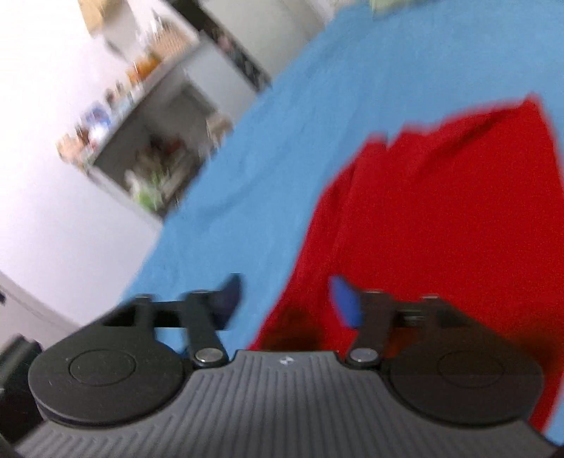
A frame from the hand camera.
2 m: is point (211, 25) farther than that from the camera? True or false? False
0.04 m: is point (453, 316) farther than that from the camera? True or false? True
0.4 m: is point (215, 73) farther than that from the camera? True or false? True
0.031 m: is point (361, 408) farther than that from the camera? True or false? True
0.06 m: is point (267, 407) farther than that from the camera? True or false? False
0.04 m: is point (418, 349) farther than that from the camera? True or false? True
